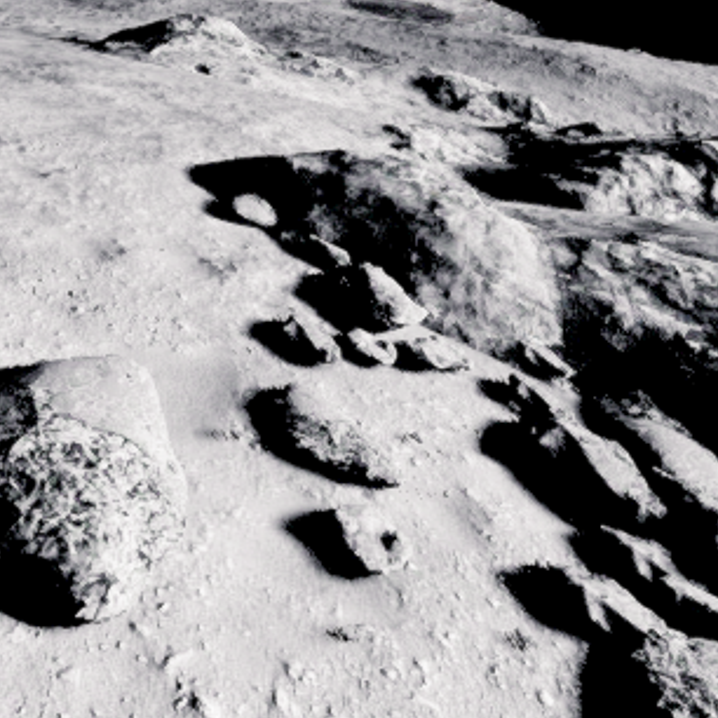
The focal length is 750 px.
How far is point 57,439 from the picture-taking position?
12.9ft

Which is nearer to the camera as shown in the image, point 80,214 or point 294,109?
point 80,214

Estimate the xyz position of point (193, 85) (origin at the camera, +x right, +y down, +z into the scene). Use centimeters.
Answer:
(-497, -822, 2136)

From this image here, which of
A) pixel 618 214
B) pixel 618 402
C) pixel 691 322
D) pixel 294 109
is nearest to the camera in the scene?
pixel 618 402

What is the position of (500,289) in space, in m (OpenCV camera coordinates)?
(1.63, -0.87, 9.17)

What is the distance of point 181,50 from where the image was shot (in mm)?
29225

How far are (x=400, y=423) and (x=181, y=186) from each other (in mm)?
5362

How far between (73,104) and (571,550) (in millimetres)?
11451

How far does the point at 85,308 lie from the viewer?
5.90 m

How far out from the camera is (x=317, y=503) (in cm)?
494

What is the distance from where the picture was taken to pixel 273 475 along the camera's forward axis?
5.00m

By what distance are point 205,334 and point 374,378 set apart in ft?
5.18

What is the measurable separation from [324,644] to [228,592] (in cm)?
55

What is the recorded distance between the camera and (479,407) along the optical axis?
724 centimetres

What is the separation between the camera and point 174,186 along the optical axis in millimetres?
9791

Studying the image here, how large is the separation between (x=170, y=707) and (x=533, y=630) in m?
2.35

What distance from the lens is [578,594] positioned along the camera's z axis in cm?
496

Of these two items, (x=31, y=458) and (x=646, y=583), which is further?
(x=646, y=583)

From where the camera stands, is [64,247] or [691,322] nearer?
[64,247]

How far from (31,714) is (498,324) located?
681 cm

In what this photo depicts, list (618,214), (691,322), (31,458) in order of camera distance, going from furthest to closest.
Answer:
(618,214), (691,322), (31,458)

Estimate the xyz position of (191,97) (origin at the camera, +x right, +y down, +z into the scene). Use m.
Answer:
(-4.30, -6.71, 18.23)

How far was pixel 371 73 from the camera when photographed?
119ft
